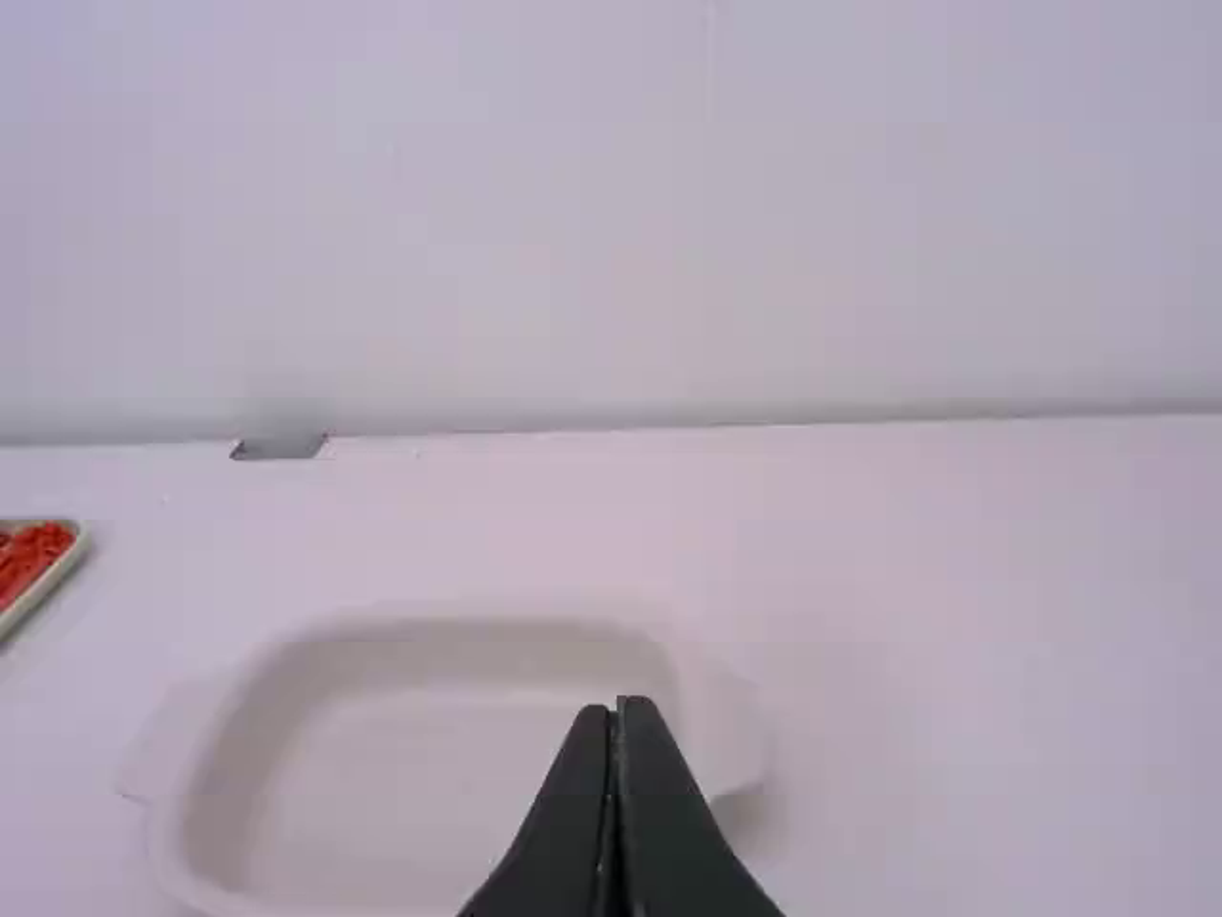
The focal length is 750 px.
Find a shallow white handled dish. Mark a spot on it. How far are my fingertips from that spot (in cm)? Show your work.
Where the fingertips would meet: pixel (618, 742), depth: about 9.5 cm
Shallow white handled dish: pixel (358, 772), depth: about 31.6 cm
Ahead = object depth - fingertip depth = 31.6 - 9.5 = 22.1 cm
Right of the fingertips: about -10.9 cm
Down from the fingertips: about 9.5 cm
Total distance = sqrt(ahead^2 + right^2 + down^2) = sqrt(22.1^2 + (-10.9)^2 + 9.5^2) = 26.4 cm
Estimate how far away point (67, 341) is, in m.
0.558
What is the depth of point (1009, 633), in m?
0.380
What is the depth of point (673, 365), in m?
0.581
